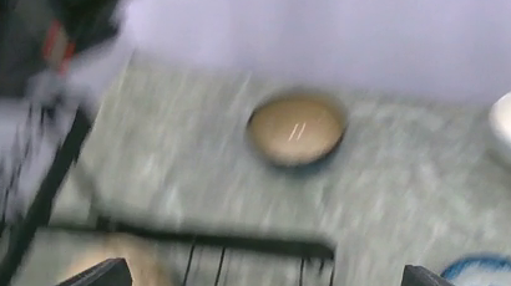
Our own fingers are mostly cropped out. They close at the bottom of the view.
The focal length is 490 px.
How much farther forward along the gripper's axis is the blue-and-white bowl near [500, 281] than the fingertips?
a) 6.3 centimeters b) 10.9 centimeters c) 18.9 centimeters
c)
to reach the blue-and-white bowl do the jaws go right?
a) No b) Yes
b)
